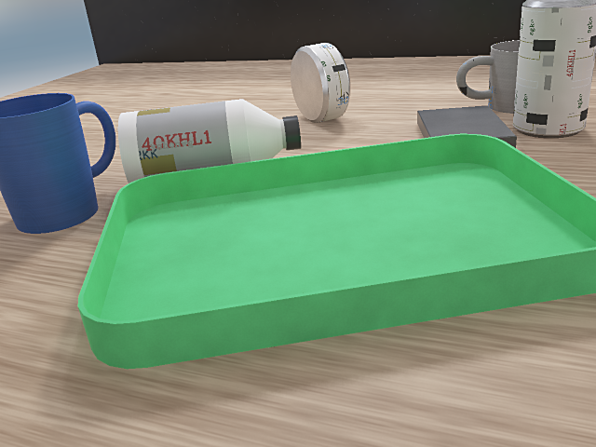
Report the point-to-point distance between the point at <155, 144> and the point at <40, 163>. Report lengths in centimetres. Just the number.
9.0

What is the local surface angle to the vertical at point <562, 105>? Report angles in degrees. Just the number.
0

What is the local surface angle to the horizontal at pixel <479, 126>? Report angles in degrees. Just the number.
0

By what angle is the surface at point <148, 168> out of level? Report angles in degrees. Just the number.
82

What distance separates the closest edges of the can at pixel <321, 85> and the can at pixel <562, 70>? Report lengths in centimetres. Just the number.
16.9

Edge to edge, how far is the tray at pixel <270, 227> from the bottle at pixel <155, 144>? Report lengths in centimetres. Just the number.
1.0

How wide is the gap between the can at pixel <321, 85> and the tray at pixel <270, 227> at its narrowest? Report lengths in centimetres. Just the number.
14.7

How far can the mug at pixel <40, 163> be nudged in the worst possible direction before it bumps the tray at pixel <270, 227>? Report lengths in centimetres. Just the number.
3.5

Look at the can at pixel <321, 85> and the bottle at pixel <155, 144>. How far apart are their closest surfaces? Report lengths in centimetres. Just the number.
10.1

